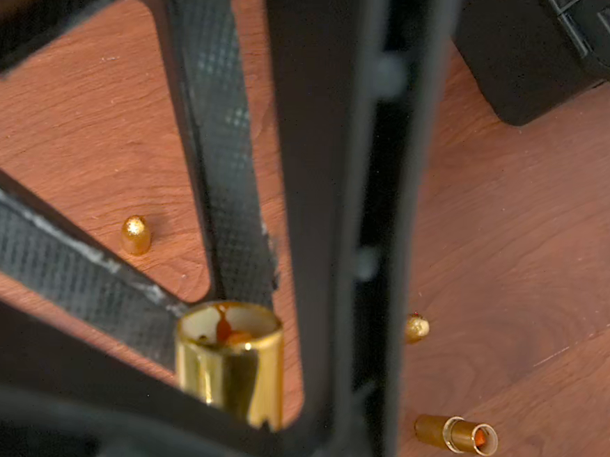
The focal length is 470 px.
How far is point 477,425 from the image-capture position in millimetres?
287

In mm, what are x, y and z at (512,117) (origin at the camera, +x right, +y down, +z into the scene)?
(166, -84, 417)

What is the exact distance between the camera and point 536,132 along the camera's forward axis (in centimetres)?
43.6

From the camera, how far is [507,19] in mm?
375

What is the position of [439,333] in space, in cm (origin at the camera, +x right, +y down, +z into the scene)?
(9.4, 7.2, 35.4)

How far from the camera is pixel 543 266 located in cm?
40.1

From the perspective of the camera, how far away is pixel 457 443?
293 mm

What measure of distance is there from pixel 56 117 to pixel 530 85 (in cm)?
34.8

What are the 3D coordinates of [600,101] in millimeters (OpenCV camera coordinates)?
(261, -106, 469)

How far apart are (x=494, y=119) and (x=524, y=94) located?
3.5 cm

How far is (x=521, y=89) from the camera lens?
0.392 m

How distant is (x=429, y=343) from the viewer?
1.148ft

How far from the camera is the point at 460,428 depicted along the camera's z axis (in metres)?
0.294

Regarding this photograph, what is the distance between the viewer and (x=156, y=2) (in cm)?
5.9
